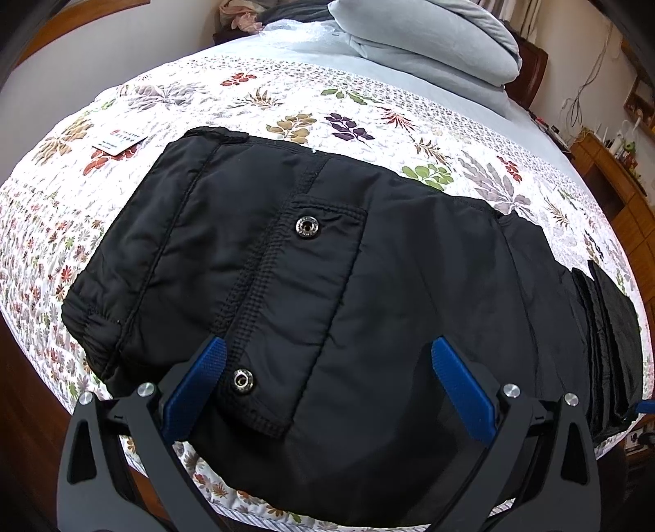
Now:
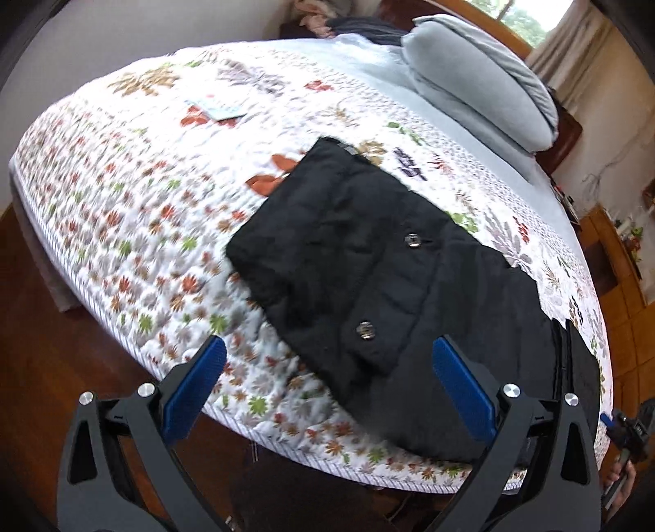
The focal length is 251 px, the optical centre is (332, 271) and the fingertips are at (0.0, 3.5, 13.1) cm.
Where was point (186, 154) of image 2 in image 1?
[83, 206]
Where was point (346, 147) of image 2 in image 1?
[211, 132]
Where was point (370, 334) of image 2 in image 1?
[248, 386]
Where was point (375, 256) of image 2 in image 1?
[251, 269]
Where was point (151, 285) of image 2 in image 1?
[68, 352]
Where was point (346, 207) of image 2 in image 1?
[202, 214]
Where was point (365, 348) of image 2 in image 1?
[241, 409]
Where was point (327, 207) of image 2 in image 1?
[172, 226]
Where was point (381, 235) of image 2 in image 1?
[258, 235]
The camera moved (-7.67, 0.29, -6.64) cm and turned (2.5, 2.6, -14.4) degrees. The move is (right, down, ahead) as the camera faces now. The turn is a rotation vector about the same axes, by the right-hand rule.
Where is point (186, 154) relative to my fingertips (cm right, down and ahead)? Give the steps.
In image 1: (83, 206)
Lens distortion: too large to triangulate
Depth ≈ 20.6 cm
Right of the camera ≈ -15.0 cm
Down from the camera ≈ -12.0 cm
Offset = (right, down, depth) - fingertips = (-15.0, -12.0, 20.6) - (0.0, 3.5, 13.1) = (-15.0, -15.5, 7.5) cm
Between the fingers? no
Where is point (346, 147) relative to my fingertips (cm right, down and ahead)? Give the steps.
In image 1: (211, 132)
Lens distortion: too large to triangulate
Depth ≈ 20.6 cm
Right of the camera ≈ 1.3 cm
Down from the camera ≈ -11.1 cm
Offset = (right, down, depth) - fingertips = (1.3, -11.1, 20.6) - (0.0, 3.5, 13.1) = (1.3, -14.6, 7.5) cm
Between the fingers? no
